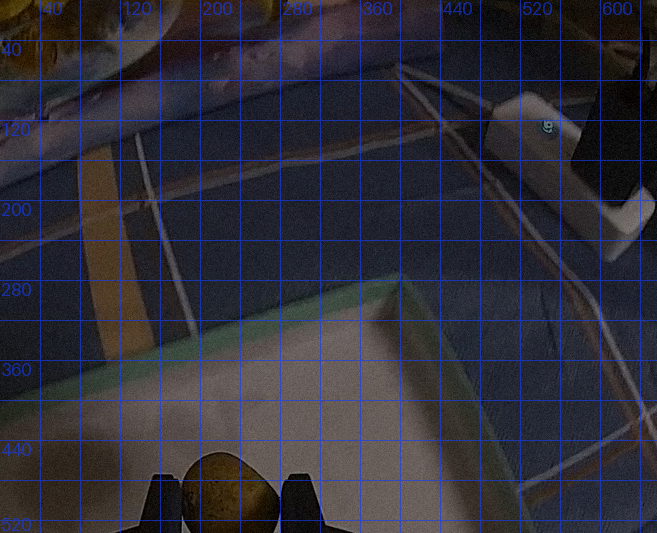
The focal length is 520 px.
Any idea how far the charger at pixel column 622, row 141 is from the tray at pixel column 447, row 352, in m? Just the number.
0.156
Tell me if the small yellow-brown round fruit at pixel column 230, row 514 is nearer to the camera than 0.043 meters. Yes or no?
No.
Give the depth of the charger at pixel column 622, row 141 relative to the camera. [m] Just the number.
0.243
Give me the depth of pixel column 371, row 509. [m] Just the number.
0.201
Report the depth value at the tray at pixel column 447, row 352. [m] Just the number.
0.214
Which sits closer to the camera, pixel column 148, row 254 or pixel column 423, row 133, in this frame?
pixel column 148, row 254
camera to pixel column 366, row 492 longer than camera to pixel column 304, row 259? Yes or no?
No.
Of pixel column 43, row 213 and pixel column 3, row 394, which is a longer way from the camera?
pixel column 43, row 213
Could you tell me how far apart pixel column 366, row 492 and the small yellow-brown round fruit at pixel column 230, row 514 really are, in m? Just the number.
0.116
